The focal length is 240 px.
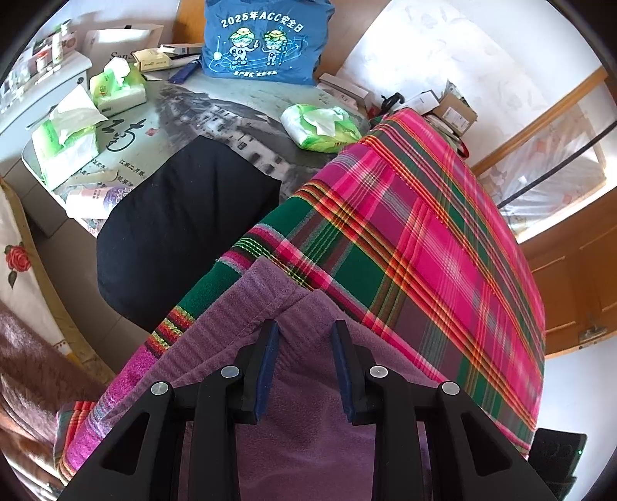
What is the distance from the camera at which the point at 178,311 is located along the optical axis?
0.382 ft

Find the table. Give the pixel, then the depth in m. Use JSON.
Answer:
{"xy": [214, 112], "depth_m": 0.329}

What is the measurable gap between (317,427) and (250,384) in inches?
2.57

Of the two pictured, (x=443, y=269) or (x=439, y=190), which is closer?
(x=443, y=269)

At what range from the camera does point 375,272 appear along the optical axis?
182 mm

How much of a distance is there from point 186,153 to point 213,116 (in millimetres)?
148

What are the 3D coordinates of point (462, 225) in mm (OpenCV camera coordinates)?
(223, -58, 286)

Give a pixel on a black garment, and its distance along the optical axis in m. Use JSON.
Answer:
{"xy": [185, 226], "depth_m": 0.222}

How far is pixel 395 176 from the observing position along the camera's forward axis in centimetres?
24.4

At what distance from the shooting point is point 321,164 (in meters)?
0.377

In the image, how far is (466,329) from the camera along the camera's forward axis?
21.4 centimetres

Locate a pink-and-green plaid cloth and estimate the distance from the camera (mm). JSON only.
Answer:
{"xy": [423, 238], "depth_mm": 227}

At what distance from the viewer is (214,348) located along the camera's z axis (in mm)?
105

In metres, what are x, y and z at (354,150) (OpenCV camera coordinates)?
(0.050, -0.123, 0.231)

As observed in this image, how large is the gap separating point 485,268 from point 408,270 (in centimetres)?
19.2

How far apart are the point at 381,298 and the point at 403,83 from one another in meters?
1.310

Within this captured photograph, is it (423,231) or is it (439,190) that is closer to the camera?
(423,231)

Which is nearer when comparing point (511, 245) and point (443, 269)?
point (443, 269)

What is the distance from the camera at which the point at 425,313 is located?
19.2cm

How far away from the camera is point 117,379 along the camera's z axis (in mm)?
88
